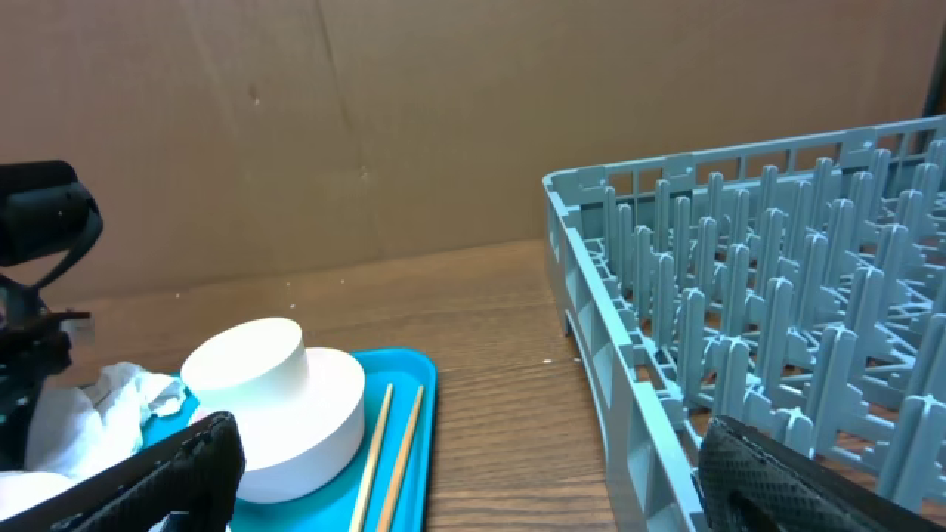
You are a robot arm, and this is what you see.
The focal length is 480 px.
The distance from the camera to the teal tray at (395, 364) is 16 inches.
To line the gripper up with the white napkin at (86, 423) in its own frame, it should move 12 inches to the left and 8 inches down.
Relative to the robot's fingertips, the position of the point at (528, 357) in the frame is higher.
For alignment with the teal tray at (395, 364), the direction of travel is left.
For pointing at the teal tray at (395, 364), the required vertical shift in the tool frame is down.
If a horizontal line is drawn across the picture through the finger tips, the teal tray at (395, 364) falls above it.
